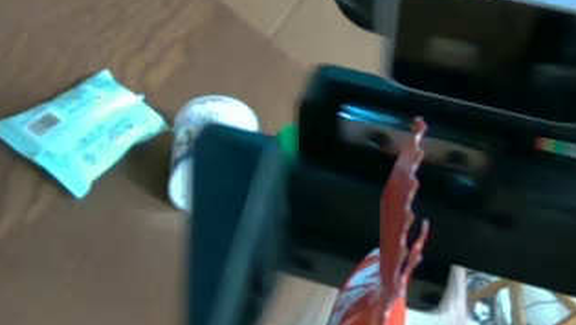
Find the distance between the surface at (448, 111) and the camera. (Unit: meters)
0.151 m.
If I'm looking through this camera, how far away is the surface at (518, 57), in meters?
Maybe 0.098 m.
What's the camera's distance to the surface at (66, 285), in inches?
I'd say 16.6 in.
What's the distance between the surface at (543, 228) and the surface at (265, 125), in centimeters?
The distance is about 58.4 cm.
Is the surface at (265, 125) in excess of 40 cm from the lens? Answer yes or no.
yes
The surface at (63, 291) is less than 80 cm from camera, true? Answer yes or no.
yes
